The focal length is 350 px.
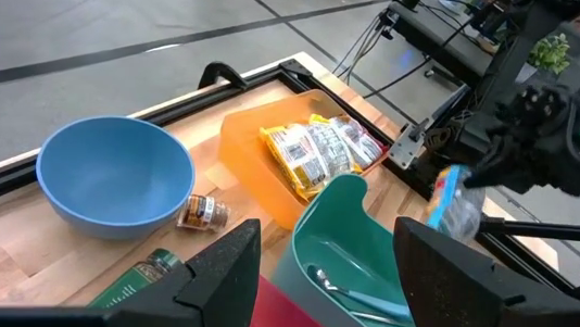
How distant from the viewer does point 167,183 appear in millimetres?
428

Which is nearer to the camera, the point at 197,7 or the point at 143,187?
the point at 143,187

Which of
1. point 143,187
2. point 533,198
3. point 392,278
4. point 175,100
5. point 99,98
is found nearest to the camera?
point 143,187

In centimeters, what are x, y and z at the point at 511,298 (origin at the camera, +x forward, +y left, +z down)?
(5.9, -3.8, 2.3)

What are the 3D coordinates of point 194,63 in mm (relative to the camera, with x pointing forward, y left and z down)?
(2136, 571, -600)

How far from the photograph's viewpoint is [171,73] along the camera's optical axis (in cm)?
198.0

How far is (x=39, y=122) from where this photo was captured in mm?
1435

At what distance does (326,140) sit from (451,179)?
20.3 cm

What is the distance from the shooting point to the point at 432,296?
8.1cm

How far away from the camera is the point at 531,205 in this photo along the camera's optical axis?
272.5 cm

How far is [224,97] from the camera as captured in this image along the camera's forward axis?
0.627 m

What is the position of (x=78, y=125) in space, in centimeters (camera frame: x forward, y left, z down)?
(38.6, 23.0, -4.1)

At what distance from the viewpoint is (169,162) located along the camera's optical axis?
43.1 cm

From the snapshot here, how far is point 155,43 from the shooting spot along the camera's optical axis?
2106 mm

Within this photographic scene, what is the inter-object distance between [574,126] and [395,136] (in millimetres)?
428

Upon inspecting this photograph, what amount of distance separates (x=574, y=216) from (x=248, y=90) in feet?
11.115

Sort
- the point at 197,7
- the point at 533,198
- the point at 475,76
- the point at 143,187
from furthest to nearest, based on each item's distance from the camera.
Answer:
the point at 533,198 > the point at 197,7 > the point at 475,76 > the point at 143,187

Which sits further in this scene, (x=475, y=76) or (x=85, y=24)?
(x=85, y=24)

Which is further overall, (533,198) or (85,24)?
(533,198)

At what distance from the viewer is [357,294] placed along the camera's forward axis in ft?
1.522

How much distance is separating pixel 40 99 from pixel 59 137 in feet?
4.708

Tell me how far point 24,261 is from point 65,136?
0.130 metres

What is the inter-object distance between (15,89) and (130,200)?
149.1cm
